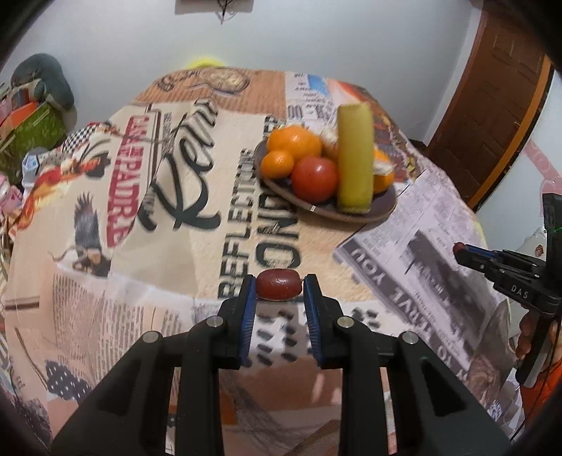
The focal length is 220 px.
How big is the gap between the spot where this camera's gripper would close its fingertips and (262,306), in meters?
0.041

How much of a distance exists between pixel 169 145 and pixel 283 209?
0.164 m

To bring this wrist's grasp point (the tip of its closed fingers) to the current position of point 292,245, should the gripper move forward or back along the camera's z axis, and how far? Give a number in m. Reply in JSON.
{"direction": "forward", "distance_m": 0.070}

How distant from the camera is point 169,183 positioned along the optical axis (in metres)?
0.204

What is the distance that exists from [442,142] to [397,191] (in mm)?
2084

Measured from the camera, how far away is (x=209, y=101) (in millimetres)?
315

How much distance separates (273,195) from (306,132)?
3.40 inches

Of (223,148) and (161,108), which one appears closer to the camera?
(223,148)

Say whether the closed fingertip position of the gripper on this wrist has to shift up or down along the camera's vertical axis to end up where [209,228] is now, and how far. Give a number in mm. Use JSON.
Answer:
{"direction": "up", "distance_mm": 33}

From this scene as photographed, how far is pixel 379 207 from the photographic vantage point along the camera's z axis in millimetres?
239

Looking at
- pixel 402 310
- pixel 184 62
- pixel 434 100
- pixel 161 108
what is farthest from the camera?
pixel 434 100

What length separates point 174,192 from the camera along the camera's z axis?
207mm

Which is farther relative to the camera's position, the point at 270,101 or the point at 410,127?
the point at 410,127

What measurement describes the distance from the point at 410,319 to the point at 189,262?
20.6 cm

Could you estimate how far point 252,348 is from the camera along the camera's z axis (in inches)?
5.32

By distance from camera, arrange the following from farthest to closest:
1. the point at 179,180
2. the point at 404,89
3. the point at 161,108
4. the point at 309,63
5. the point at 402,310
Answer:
the point at 404,89, the point at 309,63, the point at 161,108, the point at 179,180, the point at 402,310

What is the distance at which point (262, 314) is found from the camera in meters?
0.154

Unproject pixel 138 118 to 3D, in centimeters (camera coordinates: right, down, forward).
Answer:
(-24.2, -18.2, 27.3)

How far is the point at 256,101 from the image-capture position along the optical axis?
15.07 inches

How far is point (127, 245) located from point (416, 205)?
356mm

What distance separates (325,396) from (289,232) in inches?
5.91

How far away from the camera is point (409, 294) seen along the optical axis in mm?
180

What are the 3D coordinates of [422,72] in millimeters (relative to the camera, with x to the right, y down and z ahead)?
(1168, -1278, 1154)

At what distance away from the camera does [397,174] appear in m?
0.314

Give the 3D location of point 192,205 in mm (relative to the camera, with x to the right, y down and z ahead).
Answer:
(-91, -21, 207)

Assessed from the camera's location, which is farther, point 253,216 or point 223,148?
point 223,148

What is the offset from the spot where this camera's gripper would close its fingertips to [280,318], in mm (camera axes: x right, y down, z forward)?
(0, 36, 23)
